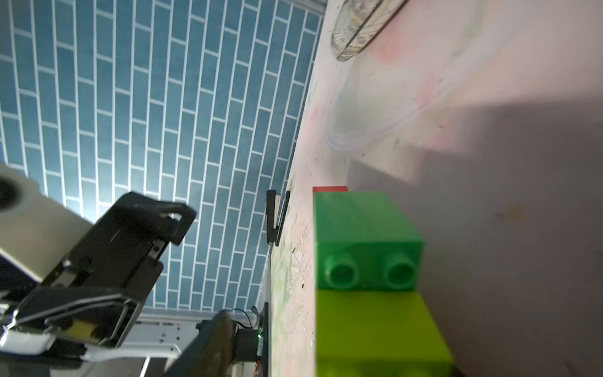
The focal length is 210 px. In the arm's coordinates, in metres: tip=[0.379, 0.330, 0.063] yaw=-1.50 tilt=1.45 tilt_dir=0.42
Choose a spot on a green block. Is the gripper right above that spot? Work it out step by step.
Green block: at (396, 339)
Where the gripper would land: (404, 326)
Error right in the image ≈ 0.050 m (measured in the arm's xy plane; from this camera angle, the point appears left of the landing spot)
Error up in the image ≈ -0.017 m
Image right, in the arm's axes = (cos(yaw), sin(yaw)) = (cos(-1.50), sin(-1.50)) = (0.071, -0.997)
Image up, in the arm's axes = (-sin(yaw), cos(yaw)) = (0.997, 0.071)
Move = error right · image right + error up · image up = 0.050 · (0.071, -0.997) + (-0.017) · (0.997, 0.071) = (-0.013, -0.051) m
New position = tip + move = (0.379, 0.330) + (-0.013, -0.051) = (0.366, 0.279) m
Distance to move = √((-0.013)² + (-0.051)²) = 0.053 m
Lined up (within 0.02 m)? 0.053 ≥ 0.02, so no
